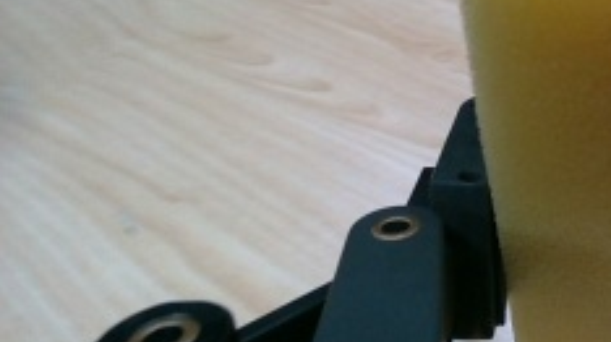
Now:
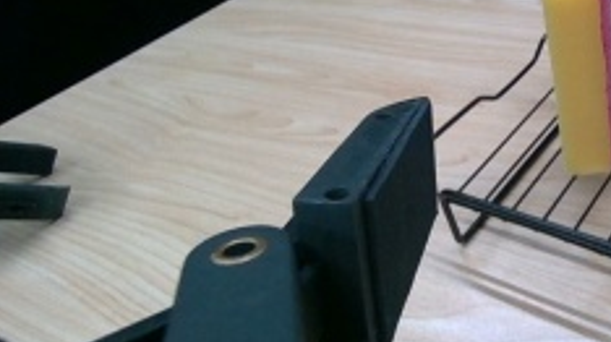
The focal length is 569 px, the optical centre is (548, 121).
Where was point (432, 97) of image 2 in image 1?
[459, 62]
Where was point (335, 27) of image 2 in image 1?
out of view
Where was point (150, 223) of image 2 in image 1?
[56, 181]
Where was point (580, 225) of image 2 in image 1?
out of view
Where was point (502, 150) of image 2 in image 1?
hidden
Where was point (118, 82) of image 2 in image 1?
out of view
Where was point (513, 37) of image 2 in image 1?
out of view
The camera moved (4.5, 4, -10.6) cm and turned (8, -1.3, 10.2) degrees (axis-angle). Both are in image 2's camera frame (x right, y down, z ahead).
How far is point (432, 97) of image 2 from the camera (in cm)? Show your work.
In image 1: (459, 62)
Lens distortion: small
Corrected for the turn = (459, 62) rotated by (-8, 1.3, -10.2) degrees = (470, 157)
Shift in y = 157 - 97 = 60 px
Pixels from centre = 157 - 121 = 36 px
Depth = (focal length · move down - pixels from centre · move ahead) / shift = (569 · 4 - 36 · (-10.6)) / 60 = (2276 - (-381.6)) / 60 = 2657.6 / 60 = 44.3 cm
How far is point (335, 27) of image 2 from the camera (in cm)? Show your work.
In image 1: out of view, so can't triangulate
Depth by eye ≈ 58.0 cm
